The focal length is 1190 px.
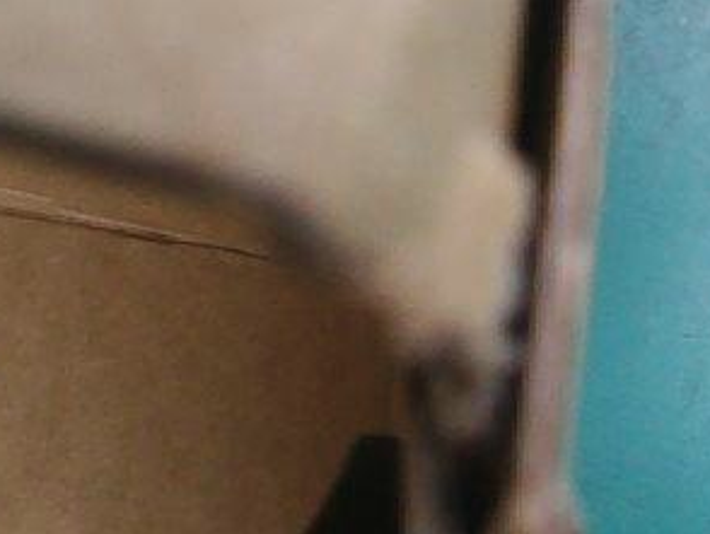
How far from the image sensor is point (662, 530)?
24.4 centimetres

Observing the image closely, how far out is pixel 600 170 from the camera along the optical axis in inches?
9.02

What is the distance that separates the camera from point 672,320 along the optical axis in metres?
0.234

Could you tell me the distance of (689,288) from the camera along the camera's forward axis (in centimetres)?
23.2

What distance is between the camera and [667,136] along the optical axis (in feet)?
0.741

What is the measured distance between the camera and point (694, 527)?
0.243 m
